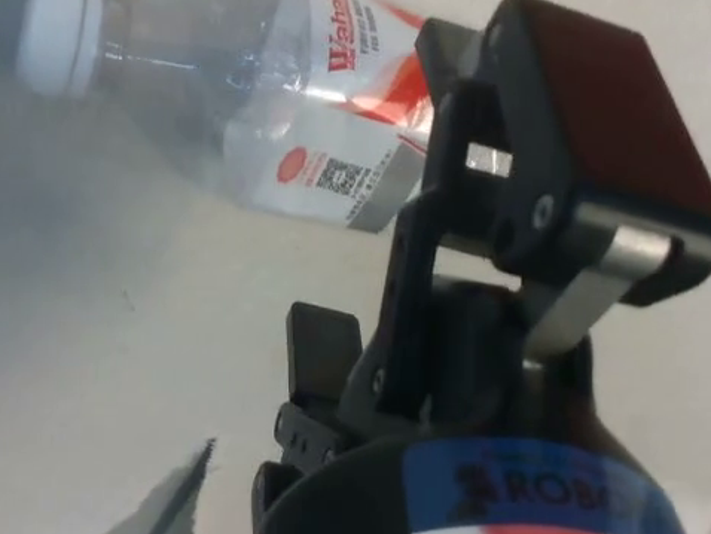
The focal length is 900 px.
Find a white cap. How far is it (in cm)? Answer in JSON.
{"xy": [60, 33], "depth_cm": 24.1}
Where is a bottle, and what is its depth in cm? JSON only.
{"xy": [275, 82], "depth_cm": 24.9}
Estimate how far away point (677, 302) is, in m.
0.45
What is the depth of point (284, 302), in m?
0.38
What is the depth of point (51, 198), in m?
0.32
